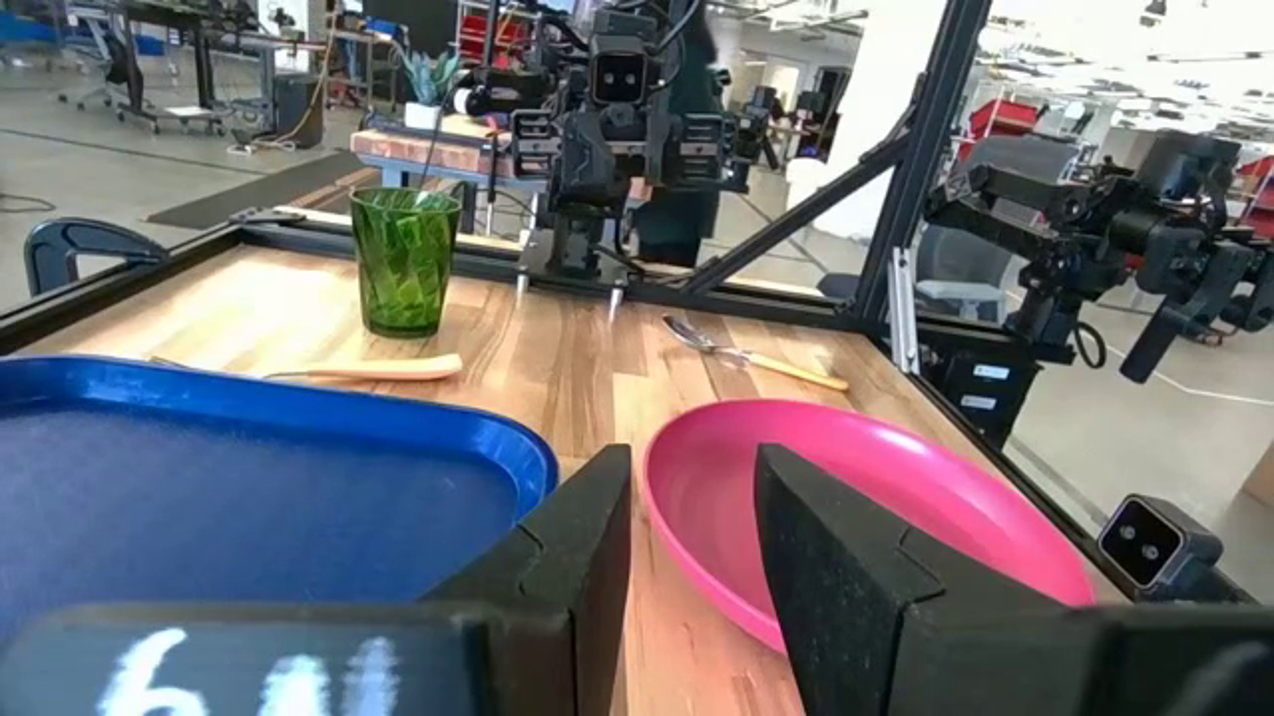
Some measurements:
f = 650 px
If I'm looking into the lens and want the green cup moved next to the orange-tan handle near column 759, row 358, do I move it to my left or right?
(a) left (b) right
(a) left

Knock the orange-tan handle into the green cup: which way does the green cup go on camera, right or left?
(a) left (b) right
(a) left

